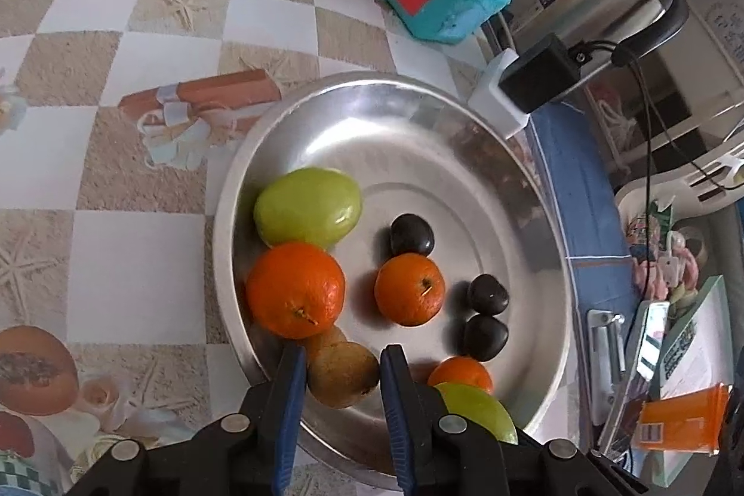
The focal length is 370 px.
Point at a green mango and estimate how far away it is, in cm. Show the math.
Position in the image: (307, 208)
Opposite edges: (254, 204), (362, 210)
Size in pixels = sqrt((362 - 254)**2 + (210 - 204)**2) = 108 px
Actual size ~ 4.9 cm
Distance from the camera = focal length * actual size / size in pixels = 370 * 4.9 / 108 = 16.8 cm
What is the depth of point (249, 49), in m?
0.21
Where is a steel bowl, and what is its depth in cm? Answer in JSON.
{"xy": [393, 100], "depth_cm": 21.3}
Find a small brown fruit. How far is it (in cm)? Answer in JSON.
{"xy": [342, 373], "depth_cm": 11.9}
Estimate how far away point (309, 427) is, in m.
0.13
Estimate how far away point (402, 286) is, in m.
0.17
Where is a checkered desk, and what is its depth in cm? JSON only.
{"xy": [34, 172], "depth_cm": 13.5}
